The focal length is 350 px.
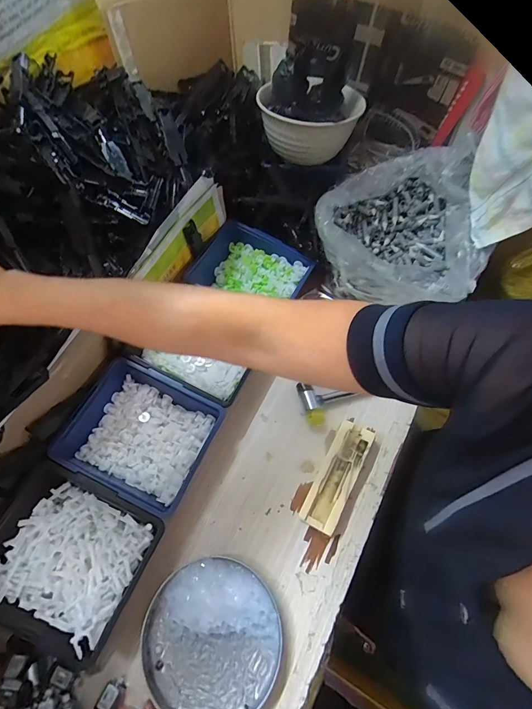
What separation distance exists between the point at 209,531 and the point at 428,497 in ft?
0.868

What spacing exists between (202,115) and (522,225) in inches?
20.14

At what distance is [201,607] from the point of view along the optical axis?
0.365 meters

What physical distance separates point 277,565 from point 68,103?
663 millimetres

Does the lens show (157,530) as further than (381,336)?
Yes

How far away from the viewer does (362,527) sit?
0.417 metres

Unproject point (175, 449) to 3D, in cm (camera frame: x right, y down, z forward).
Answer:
(-11.8, 12.3, 44.2)

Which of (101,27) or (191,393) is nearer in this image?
(191,393)

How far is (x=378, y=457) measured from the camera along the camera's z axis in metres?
0.459

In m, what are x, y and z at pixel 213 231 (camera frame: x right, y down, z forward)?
(-0.085, -0.196, 0.557)

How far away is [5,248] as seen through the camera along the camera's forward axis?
0.369 meters

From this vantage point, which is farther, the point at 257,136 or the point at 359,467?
the point at 257,136

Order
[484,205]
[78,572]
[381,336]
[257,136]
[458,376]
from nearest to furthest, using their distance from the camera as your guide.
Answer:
[458,376]
[381,336]
[78,572]
[484,205]
[257,136]

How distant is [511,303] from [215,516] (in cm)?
38.2

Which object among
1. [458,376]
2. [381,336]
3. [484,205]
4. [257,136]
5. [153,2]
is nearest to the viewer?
[458,376]

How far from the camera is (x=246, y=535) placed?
41.7 cm

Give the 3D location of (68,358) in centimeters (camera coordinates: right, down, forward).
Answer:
(-23.6, 0.5, 40.7)

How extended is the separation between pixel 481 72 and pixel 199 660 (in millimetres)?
799

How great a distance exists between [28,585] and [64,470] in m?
0.116

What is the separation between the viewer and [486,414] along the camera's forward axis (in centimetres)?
20.2

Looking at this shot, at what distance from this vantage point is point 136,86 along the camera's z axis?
0.526 m

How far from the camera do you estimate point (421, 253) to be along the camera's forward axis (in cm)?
55.0

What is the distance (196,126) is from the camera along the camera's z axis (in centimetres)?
57.5
